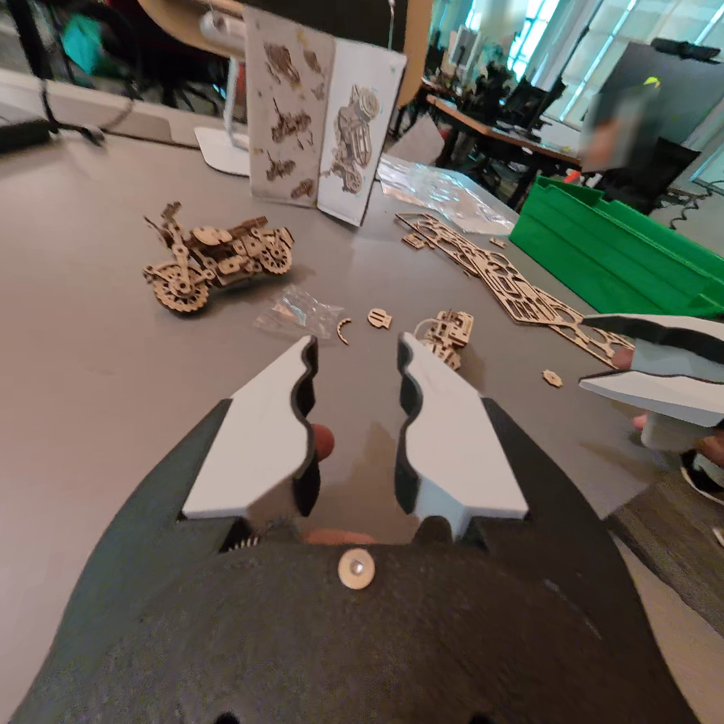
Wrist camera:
Prompt: Am I right that the spot at pixel [97, 424] is closer to the camera than the spot at pixel [25, 477], or not?
Response: No

Prompt: Depth reading at the spot at pixel [352, 175]? Reply in plain English.
Response: I'd say 36.8 cm.

Prompt: Depth estimate for the spot at pixel [460, 93], please. Reply in plain English.
Response: Somewhere near 352.9 cm.

Prompt: What depth does the camera see the spot at pixel [356, 637] at? Reply in plain English.
Response: It's roughly 4.3 cm from the lens.

Prompt: What's the z-distance of the spot at pixel [475, 466] from the camera? Reply in plain English.
Response: It's roughly 7.2 cm from the lens.

Prompt: What's the camera's distance to the spot at pixel [442, 88]? Reply in plain English.
Response: The depth is 347.3 cm.

